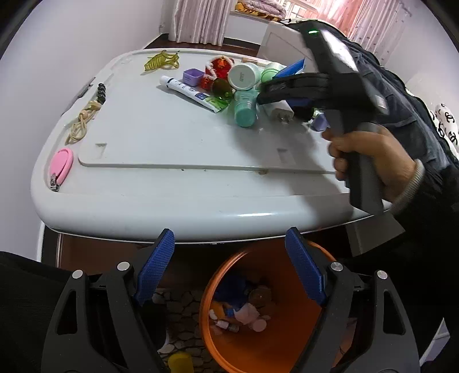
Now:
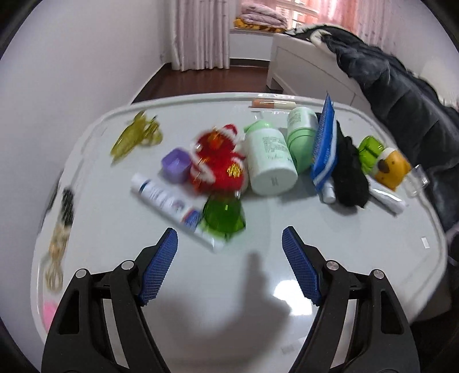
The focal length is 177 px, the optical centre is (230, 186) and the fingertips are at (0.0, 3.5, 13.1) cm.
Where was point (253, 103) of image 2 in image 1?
[242, 60]
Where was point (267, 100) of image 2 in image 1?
[253, 60]
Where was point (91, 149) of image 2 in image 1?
[119, 69]
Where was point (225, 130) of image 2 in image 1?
[228, 59]
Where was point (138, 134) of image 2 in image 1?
[163, 60]
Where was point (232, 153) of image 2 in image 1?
[229, 70]
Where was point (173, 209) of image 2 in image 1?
[189, 90]
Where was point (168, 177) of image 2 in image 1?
[185, 80]
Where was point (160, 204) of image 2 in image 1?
[181, 87]
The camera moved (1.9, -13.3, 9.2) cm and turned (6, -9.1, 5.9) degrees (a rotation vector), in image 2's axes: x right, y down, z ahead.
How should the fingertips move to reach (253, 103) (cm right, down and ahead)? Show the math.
Match in image 1: (242, 60)
Lens distortion: too large to triangulate
Depth ≈ 28.7 cm
Right of the camera ≈ 4.0 cm
Down from the camera ≈ -14.6 cm
Offset = (right, down, depth) - fingertips = (4.0, -14.6, 28.7) - (0.0, 3.5, 13.1) = (4.0, -18.1, 15.6) cm
Between the fingers? no
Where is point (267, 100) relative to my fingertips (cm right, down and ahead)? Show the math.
Match in image 1: (253, 60)
Lens distortion: too large to triangulate
Depth ≈ 29.2 cm
Right of the camera ≈ 6.8 cm
Down from the camera ≈ -15.7 cm
Offset = (right, down, depth) - fingertips = (6.8, -15.7, 29.2) - (0.0, 3.5, 13.1) = (6.8, -19.2, 16.1) cm
Between the fingers? no
